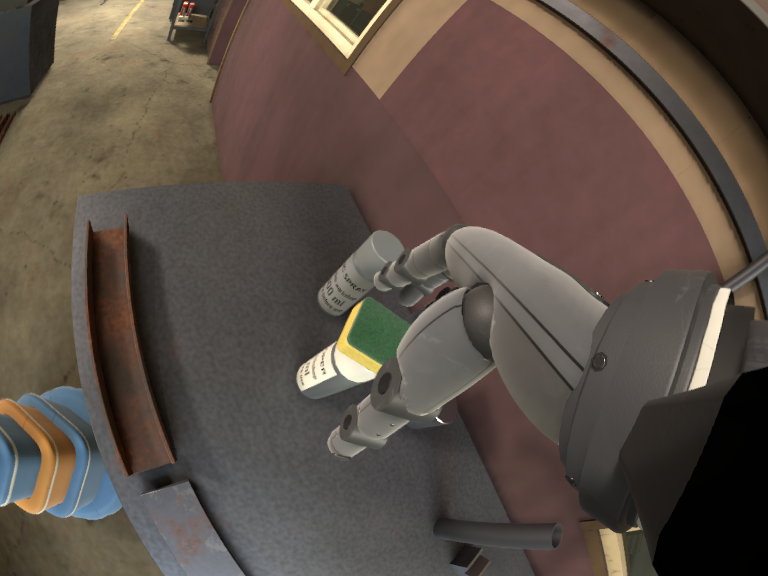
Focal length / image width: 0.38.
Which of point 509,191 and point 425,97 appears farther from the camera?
point 425,97

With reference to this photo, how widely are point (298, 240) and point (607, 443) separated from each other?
61.9cm

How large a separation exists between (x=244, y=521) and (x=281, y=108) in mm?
1357

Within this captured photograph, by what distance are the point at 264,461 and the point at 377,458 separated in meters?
0.206

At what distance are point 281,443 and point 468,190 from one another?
57.1 cm

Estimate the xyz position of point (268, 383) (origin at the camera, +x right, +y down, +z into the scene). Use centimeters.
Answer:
(-18.7, 15.4, 42.9)

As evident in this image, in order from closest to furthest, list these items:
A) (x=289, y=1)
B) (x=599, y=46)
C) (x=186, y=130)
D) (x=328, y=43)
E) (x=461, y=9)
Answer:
(x=599, y=46) < (x=461, y=9) < (x=328, y=43) < (x=289, y=1) < (x=186, y=130)

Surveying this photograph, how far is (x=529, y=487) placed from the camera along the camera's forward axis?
0.533 meters

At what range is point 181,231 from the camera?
1.454ft

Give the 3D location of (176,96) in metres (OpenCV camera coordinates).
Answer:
(-1.889, -1.744, 1.772)

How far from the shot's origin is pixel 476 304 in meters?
0.084

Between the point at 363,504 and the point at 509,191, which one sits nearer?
the point at 363,504

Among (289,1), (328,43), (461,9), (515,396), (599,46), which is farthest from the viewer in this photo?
(289,1)

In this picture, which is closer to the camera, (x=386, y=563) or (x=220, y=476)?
(x=220, y=476)

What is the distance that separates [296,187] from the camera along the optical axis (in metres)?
0.667

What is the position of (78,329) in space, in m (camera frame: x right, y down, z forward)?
(-0.462, 0.063, 0.263)

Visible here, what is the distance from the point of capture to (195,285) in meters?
0.424

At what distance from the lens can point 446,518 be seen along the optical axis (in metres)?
0.460

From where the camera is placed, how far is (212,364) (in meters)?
0.388

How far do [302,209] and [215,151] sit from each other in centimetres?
181.9

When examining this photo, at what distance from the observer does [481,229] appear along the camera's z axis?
11.6cm

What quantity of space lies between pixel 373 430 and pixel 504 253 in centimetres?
8.8

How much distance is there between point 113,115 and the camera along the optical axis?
4.298 feet
